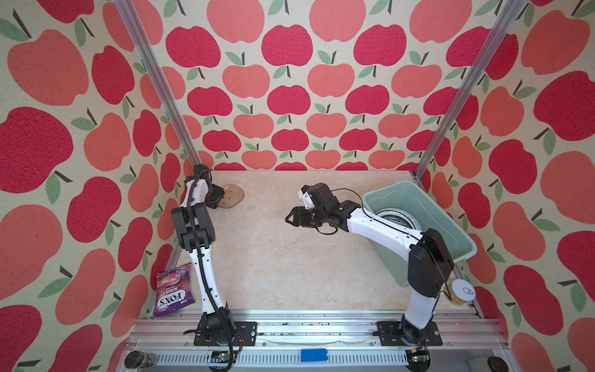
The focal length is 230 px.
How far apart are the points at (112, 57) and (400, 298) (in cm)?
122.6
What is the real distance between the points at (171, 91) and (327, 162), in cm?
78.4
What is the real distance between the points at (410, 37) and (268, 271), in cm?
100.7
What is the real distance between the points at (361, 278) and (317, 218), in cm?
34.3
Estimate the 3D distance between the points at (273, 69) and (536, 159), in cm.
89.7
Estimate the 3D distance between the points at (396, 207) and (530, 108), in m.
0.522
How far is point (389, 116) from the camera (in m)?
1.030
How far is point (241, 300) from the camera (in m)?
0.825
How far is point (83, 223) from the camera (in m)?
0.585
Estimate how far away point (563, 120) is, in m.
0.578
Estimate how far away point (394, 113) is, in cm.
101.6
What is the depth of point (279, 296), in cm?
83.2
